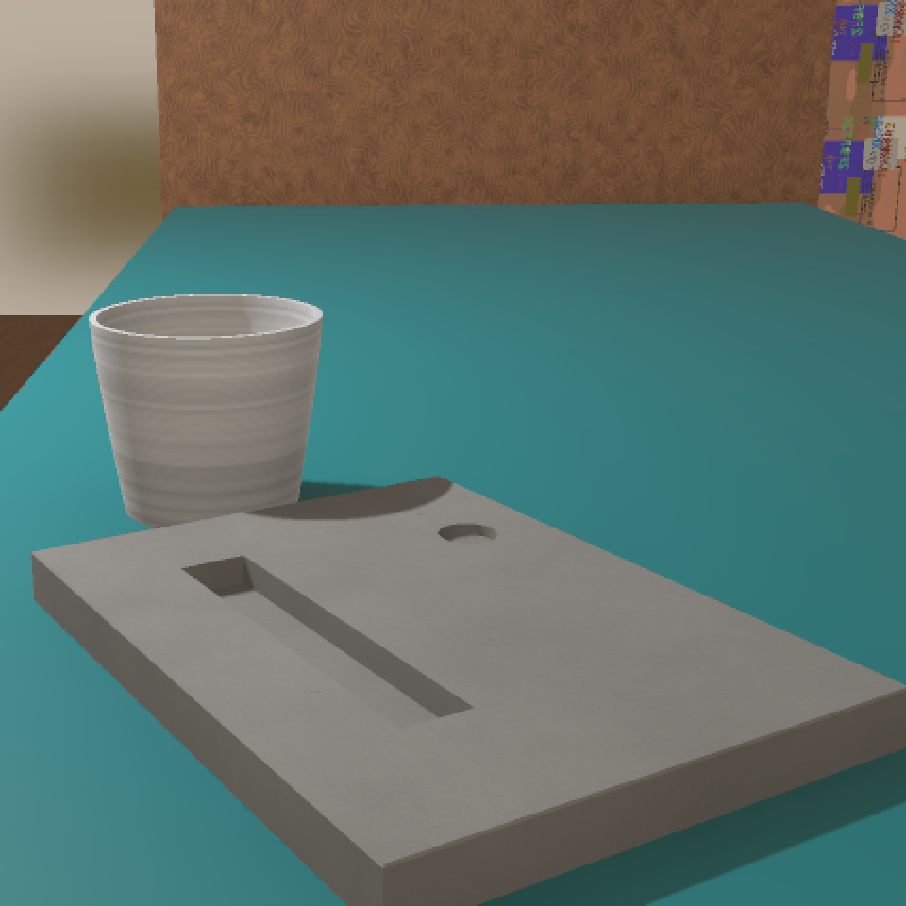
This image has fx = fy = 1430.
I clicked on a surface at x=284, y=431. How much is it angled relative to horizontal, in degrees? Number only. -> 82
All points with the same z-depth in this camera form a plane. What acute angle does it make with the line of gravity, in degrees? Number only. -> 16
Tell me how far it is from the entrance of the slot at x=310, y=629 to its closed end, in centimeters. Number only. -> 0.8
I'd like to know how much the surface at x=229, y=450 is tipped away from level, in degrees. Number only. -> 82
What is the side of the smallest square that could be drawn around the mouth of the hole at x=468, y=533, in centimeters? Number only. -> 1.6
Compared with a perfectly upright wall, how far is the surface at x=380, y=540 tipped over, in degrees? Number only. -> 90
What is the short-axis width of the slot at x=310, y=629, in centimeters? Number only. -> 1.8
